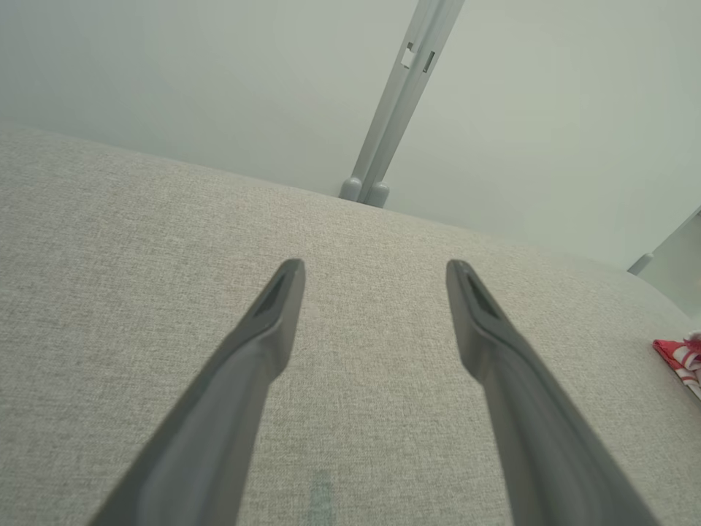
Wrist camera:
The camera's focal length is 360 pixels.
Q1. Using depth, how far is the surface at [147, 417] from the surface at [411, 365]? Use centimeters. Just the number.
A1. 14.5

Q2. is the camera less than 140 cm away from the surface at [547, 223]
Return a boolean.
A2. True

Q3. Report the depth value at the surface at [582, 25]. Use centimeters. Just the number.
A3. 56.7

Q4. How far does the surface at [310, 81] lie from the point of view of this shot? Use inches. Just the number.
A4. 22.0

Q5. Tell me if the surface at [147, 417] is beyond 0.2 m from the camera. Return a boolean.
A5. False

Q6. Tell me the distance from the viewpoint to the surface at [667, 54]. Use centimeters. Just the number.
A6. 61.7

